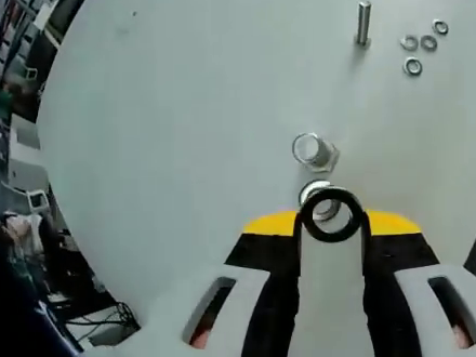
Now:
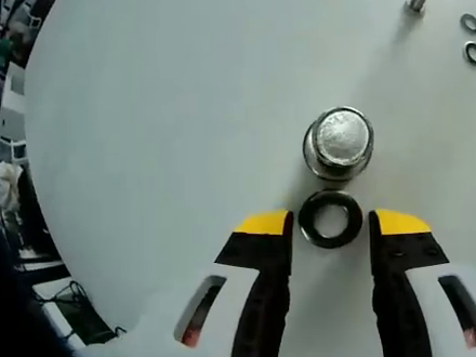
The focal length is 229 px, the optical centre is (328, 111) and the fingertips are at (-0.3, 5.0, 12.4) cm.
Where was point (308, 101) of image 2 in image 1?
[289, 129]
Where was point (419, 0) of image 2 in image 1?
[362, 36]
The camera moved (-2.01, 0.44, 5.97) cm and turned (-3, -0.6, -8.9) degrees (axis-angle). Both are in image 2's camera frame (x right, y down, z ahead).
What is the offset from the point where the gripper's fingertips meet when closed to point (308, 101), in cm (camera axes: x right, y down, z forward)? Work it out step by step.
Match in image 1: (289, 129)
Lens distortion: too large to triangulate
Depth ~ 14.1 cm
Right of the camera = (x - centre x) * depth / focal length = (308 - 328) * 14.1 / 229 = -1.2 cm
Down from the camera = (y - centre y) * depth / focal length = (101 - 111) * 14.1 / 229 = -0.6 cm
From the fingertips = (right, down, depth) - fingertips = (-1.2, -0.6, 14.1) - (-0.3, 5.0, 12.4) = (-0.9, -5.6, 1.7) cm
Between the fingers? no
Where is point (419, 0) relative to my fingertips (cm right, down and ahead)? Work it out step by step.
Match in image 1: (362, 36)
Lens distortion: too large to triangulate
Depth ~ 13.8 cm
Right of the camera ~ 6.3 cm
Down from the camera ~ -7.8 cm
From the fingertips = (right, down, depth) - fingertips = (6.3, -7.8, 13.8) - (-0.3, 5.0, 12.4) = (6.6, -12.8, 1.4) cm
Between the fingers? no
